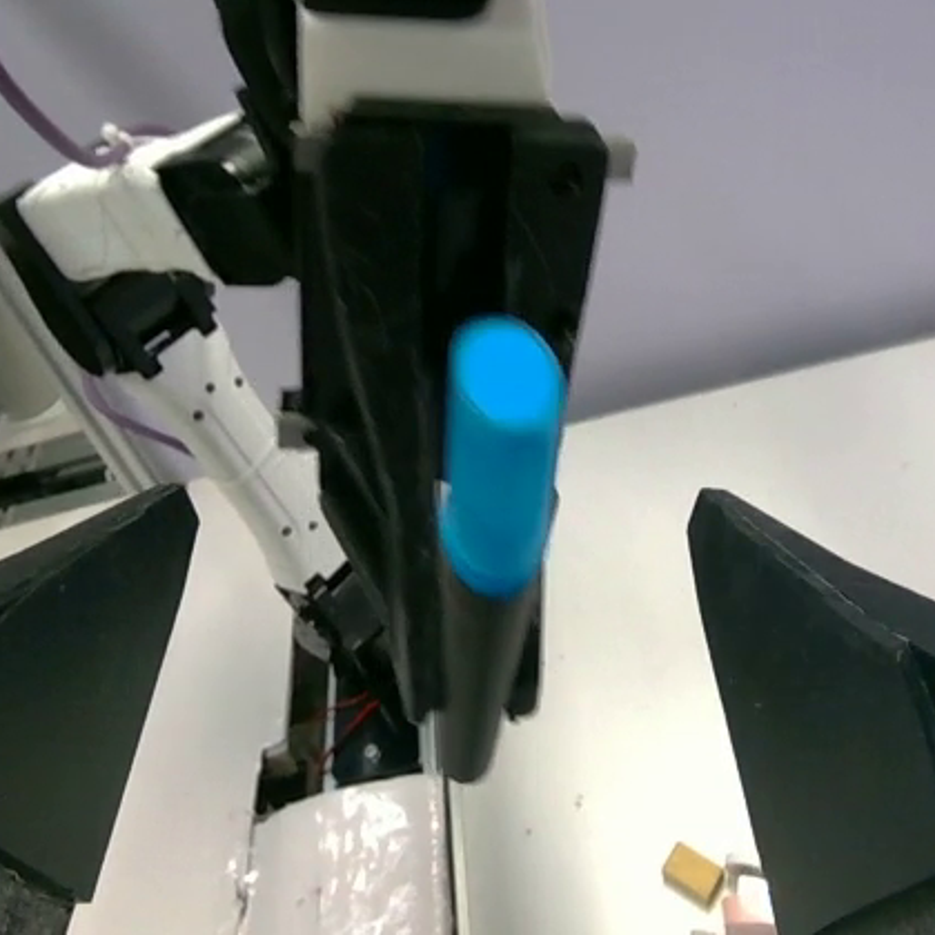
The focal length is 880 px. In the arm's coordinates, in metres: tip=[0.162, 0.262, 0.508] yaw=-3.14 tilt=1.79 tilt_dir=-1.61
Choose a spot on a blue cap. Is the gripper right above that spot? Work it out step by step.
Blue cap: at (504, 372)
Spot straight below the gripper: (497, 678)
Error right in the image ≈ 0.017 m
Error up in the image ≈ -0.008 m (as if seen from straight overhead; perspective puts the point's pixel above the landing spot)
Image right, in the arm's axes = (cos(yaw), sin(yaw)) = (cos(-3.14), sin(-3.14)) = (-1.000, -0.002)
Image up, in the arm's axes = (-sin(yaw), cos(yaw)) = (0.002, -1.000)
Move = error right · image right + error up · image up = 0.017 · (-1.000, -0.002) + (-0.008) · (0.002, -1.000) = (-0.017, 0.008) m
Target = tip + move = (0.162, 0.262) + (-0.017, 0.008) = (0.145, 0.270) m
Length of the move = √((-0.017)² + 0.008²) = 0.019 m
Lined up (within 0.02 m)? 0.019 < 0.02, so yes
